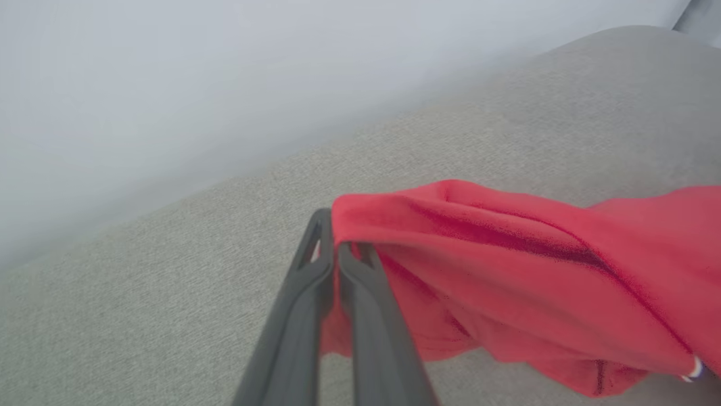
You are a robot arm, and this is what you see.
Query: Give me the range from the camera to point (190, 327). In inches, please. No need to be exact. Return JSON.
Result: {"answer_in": 9}
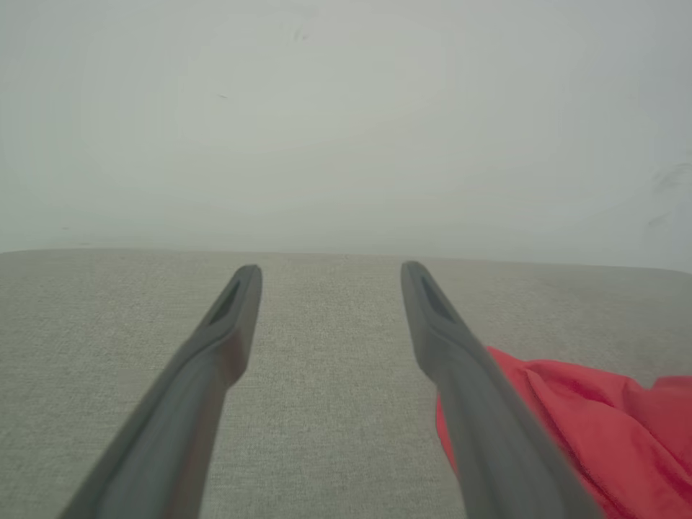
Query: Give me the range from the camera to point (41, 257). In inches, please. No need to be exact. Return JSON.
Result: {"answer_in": 15}
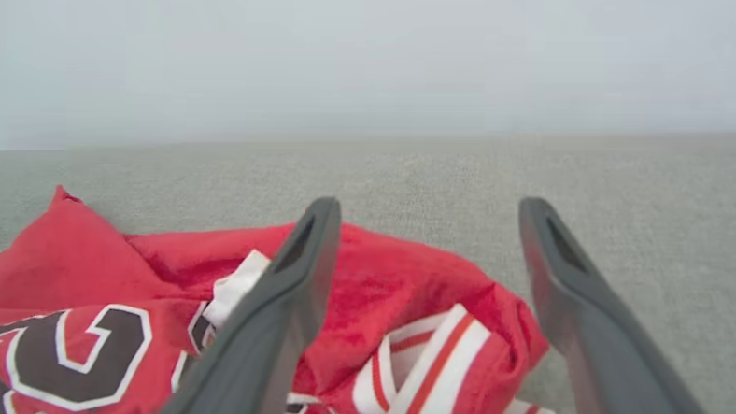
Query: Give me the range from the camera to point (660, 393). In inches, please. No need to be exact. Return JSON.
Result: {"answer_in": 2}
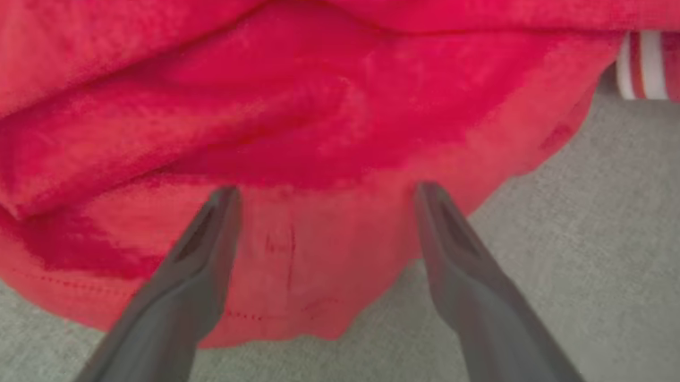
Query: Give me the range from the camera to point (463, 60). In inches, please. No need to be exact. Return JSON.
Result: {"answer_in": 5}
